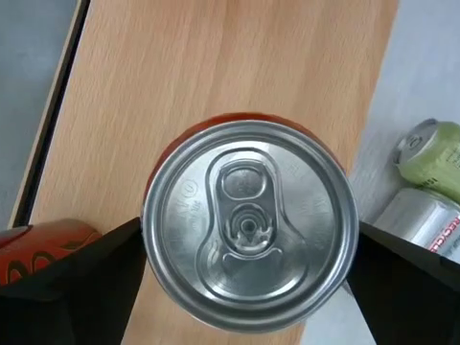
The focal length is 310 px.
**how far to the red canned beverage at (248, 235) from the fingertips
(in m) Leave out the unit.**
0.026

